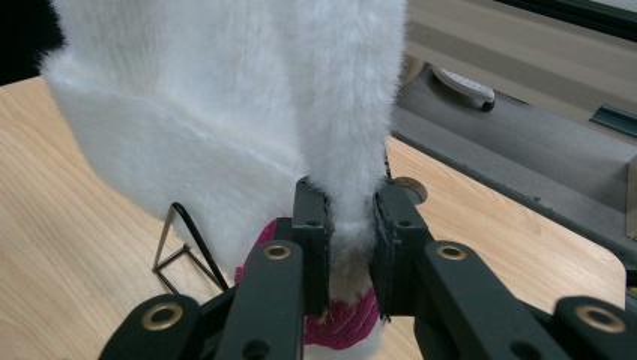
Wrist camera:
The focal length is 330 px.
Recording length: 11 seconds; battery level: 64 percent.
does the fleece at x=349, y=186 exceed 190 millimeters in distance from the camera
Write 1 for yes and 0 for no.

0

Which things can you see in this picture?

I can see a black gripper, a fluffy white item with a magenta part, a thin black wire frame, and a light wooden table.

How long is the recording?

11 seconds

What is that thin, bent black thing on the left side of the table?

It looks like a small black wire stand or frame.

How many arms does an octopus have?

Eight arms

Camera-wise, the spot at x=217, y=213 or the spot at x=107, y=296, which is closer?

the spot at x=217, y=213

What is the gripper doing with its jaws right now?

It is pinching a piece of fluffy white fabric between its jaws.

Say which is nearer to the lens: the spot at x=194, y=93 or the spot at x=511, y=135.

the spot at x=194, y=93

